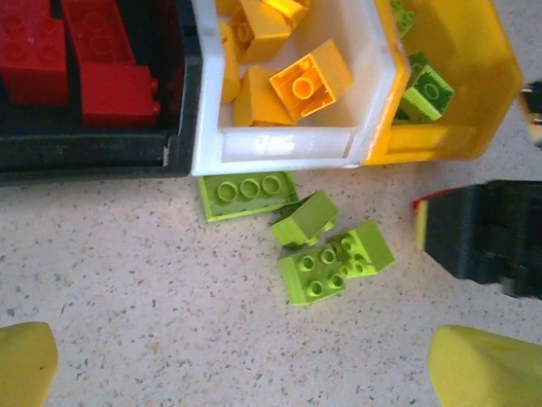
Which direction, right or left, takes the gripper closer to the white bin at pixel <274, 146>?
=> right
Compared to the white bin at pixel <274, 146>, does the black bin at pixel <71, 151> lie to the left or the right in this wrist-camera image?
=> left
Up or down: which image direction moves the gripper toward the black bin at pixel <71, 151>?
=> up
